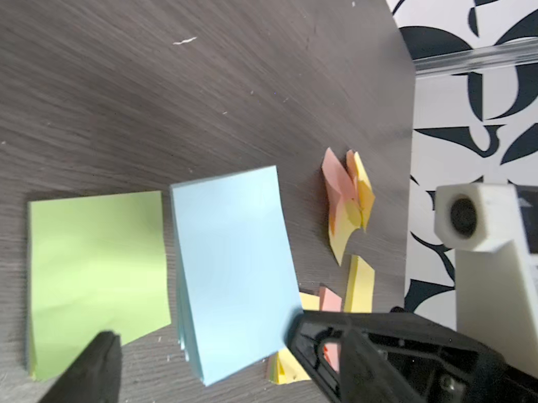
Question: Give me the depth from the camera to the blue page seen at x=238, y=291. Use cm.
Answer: It's 15 cm away.

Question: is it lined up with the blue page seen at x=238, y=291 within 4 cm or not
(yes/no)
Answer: yes

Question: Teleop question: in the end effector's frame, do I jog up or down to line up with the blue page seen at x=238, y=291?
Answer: It's down in the gripper's frame.

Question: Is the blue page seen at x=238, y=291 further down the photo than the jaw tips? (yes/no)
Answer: No.

